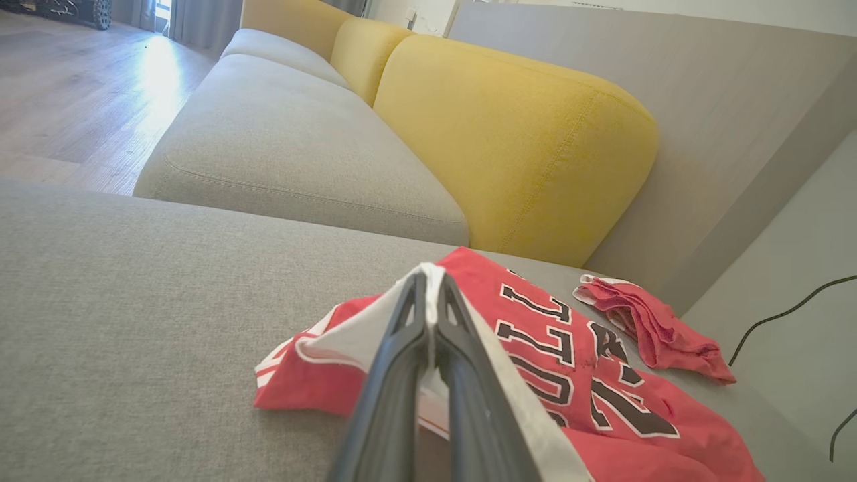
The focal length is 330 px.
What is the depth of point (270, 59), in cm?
134.1
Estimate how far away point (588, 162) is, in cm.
61.3
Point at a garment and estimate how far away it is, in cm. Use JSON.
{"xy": [647, 436], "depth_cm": 22.8}
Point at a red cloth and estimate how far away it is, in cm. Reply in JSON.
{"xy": [673, 347], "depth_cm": 36.7}
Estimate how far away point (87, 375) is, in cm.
15.1
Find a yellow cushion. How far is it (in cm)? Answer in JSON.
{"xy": [531, 136], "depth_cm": 63.2}
